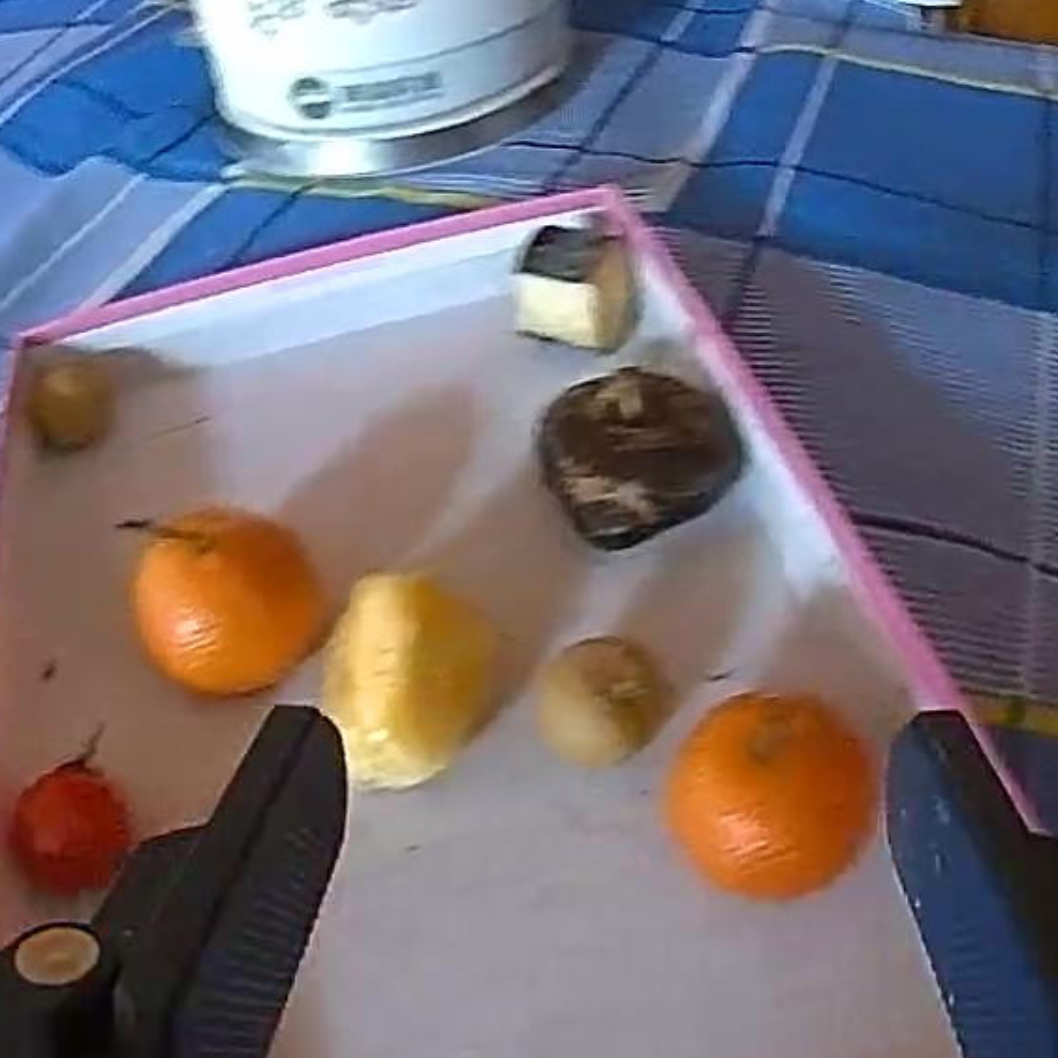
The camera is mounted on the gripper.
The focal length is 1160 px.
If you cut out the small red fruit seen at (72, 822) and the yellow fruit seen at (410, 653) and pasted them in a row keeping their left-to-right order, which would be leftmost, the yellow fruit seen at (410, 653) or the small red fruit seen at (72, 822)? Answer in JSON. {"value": "the small red fruit"}
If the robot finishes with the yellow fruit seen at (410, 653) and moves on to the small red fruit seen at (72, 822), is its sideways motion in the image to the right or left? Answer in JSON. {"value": "left"}
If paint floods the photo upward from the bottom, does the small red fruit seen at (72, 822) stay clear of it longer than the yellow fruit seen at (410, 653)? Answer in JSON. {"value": "no"}
